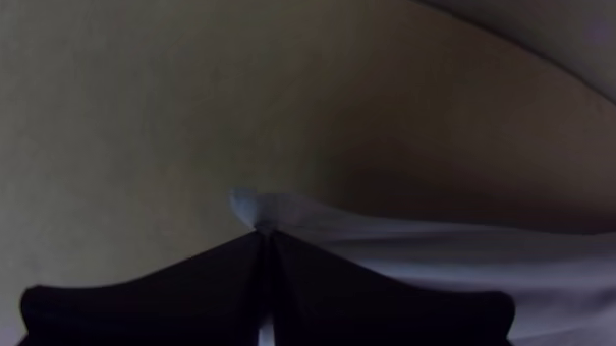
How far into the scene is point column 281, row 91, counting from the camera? Approximately 7.7 inches.
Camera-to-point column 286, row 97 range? Approximately 7.7 inches.
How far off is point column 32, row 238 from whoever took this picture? Approximately 5.7 inches.
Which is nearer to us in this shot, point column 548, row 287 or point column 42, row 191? Point column 42, row 191.
